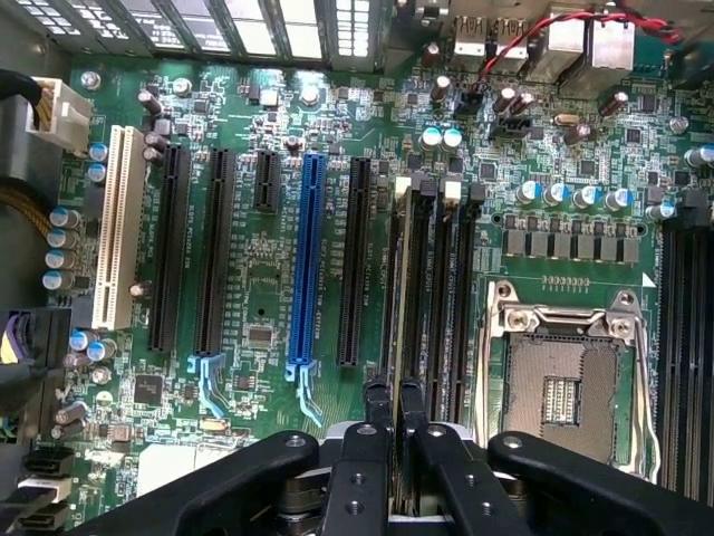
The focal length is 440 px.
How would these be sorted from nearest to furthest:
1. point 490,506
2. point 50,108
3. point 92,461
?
point 490,506, point 50,108, point 92,461

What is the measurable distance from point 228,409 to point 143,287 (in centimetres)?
6.4

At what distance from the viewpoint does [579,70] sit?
18.3cm

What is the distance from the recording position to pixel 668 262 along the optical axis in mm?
197

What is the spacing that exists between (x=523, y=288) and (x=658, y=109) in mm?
106

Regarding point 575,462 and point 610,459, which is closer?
point 575,462

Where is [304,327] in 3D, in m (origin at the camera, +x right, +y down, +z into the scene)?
(-0.022, 0.023, 0.187)

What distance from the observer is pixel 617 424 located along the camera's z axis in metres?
0.19

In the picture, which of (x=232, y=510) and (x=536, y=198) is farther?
(x=536, y=198)

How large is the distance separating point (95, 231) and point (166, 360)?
0.216 feet

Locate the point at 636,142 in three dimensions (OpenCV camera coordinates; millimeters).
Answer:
(129, -60, 201)

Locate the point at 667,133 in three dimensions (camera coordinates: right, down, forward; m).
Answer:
(0.145, -0.065, 0.201)

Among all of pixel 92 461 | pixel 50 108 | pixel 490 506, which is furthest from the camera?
pixel 92 461

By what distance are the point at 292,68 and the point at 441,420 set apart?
0.17 metres

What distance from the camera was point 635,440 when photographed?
0.633 ft

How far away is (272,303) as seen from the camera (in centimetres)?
19.6

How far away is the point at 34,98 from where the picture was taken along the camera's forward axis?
6.22 inches

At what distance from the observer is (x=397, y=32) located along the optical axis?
195 millimetres

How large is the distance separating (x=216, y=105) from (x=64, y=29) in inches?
2.62

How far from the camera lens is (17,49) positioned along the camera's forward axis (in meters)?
0.18

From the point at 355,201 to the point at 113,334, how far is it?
0.402ft

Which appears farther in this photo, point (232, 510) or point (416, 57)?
point (416, 57)

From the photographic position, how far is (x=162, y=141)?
191mm
